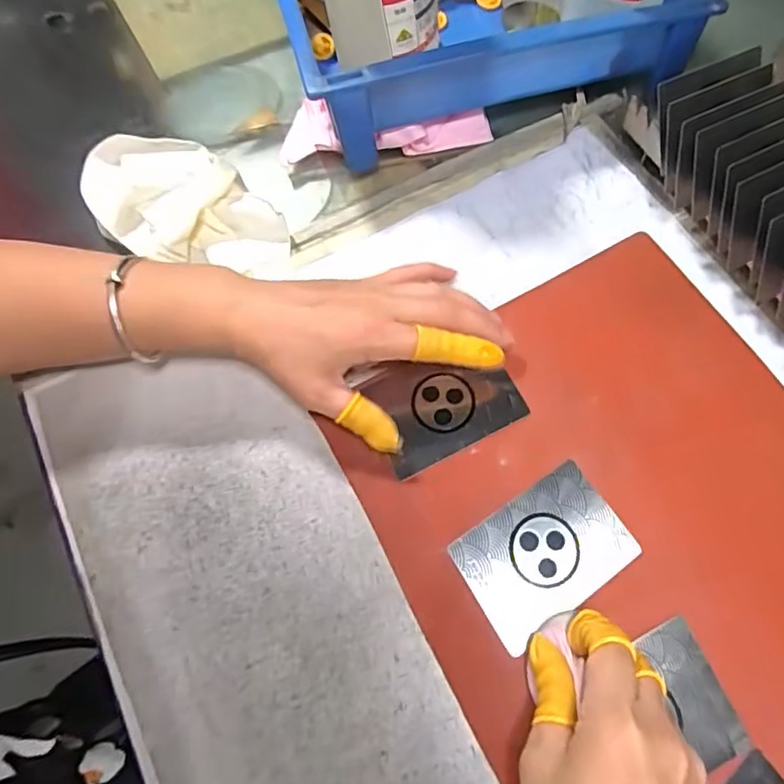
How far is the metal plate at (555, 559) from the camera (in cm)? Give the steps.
Edge pixels: (478, 605), (610, 507)
Actual size ≈ 8.9 cm
Size in the image = √((610 - 478)² + (605 - 507)²) = 164 px
Focal length ≈ 590 px
Distance = focal length × actual size / size in the image = 590 × 8.9 / 164 = 32.0 cm
